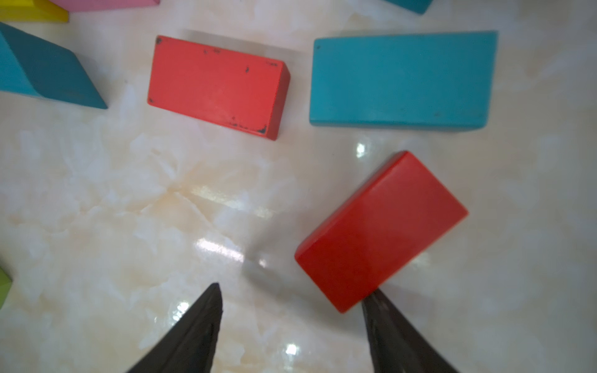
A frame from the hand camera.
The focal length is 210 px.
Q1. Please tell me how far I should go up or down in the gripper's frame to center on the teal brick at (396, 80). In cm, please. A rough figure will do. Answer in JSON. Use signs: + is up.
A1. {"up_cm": 8}

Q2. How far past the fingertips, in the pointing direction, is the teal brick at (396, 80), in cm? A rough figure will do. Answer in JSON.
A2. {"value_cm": 2}

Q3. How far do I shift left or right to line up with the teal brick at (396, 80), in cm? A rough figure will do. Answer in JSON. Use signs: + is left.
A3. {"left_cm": -4}

